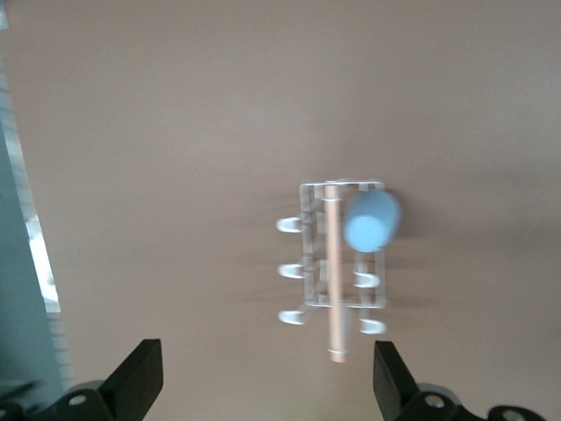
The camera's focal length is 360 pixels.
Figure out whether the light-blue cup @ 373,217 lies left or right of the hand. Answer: Right
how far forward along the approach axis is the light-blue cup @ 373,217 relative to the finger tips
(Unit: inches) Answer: Approximately 12.1 in
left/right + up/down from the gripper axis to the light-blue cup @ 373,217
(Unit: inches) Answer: Right by 4.6 in; up by 1.9 in
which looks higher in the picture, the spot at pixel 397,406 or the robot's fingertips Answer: The robot's fingertips
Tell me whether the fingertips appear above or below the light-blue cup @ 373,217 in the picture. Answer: Below
